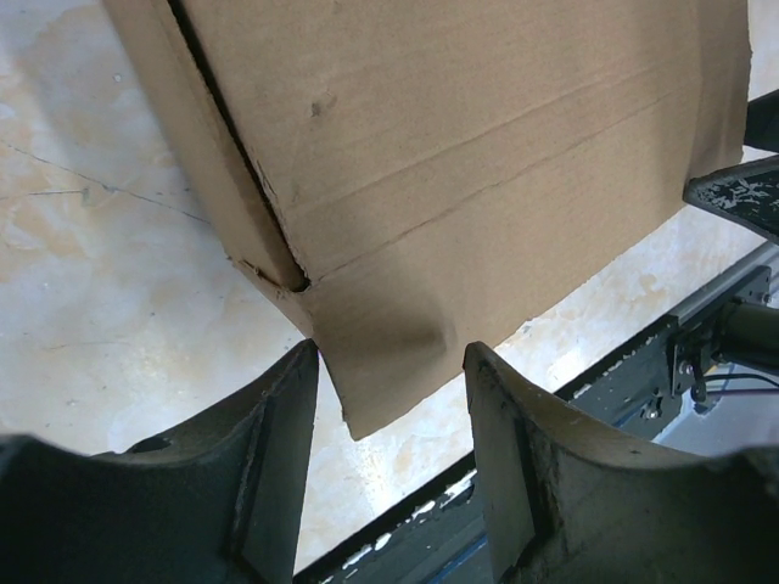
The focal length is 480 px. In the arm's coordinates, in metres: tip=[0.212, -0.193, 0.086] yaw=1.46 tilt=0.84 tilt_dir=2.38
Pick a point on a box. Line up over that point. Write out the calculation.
Box: pixel (487, 146)
Where the gripper would land: (398, 353)
Error right in the image ≈ 0.029 m
Error up in the image ≈ 0.063 m
Image right, in the arm's axes = (cos(yaw), sin(yaw)) = (cos(1.46), sin(1.46)) = (0.111, 0.994)
Image up, in the arm's axes = (-sin(yaw), cos(yaw)) = (-0.994, 0.111)
Move = error right × image right + error up × image up = 0.029 × (0.111, 0.994) + 0.063 × (-0.994, 0.111) = (-0.059, 0.036) m
New position = tip + move = (0.212, -0.193) + (-0.059, 0.036) = (0.153, -0.157) m
Distance to move = √((-0.059)² + 0.036²) = 0.069 m
Already lined up (within 0.02 m)? 0.069 ≥ 0.02, so no
